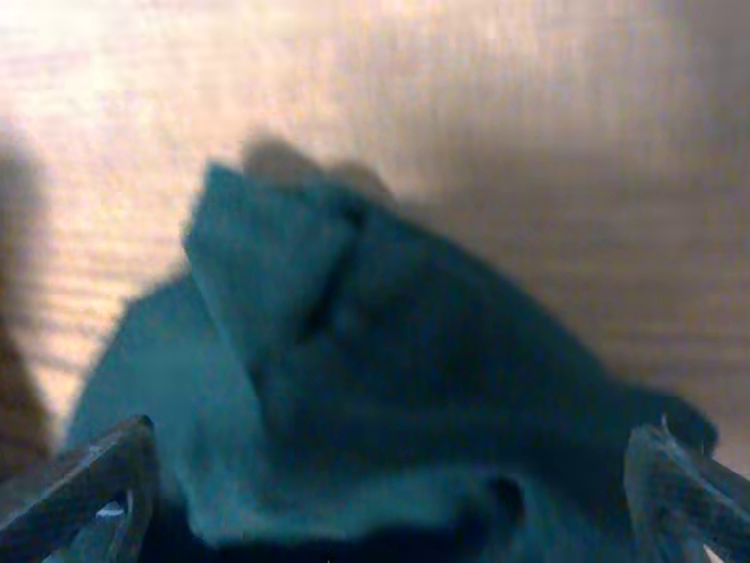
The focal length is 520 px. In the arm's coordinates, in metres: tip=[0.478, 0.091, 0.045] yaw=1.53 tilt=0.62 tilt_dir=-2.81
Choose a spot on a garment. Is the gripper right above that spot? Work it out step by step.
Garment: pixel (394, 424)
Spot straight below the gripper: (419, 438)
Error right in the image ≈ -0.006 m
Error up in the image ≈ 0.003 m
Image right, in the arm's axes = (cos(yaw), sin(yaw)) = (cos(1.53), sin(1.53)) = (0.041, 0.999)
Image up, in the arm's axes = (-sin(yaw), cos(yaw)) = (-0.999, 0.041)
Move = error right × image right + error up × image up = -0.006 × (0.041, 0.999) + 0.003 × (-0.999, 0.041) = (-0.003, -0.006) m
Goal = tip + move = (0.478, 0.091) + (-0.003, -0.006) = (0.475, 0.085) m
Distance to move = √((-0.003)² + (-0.006)²) = 0.007 m
Lined up (within 0.02 m)? 0.007 < 0.02, so yes
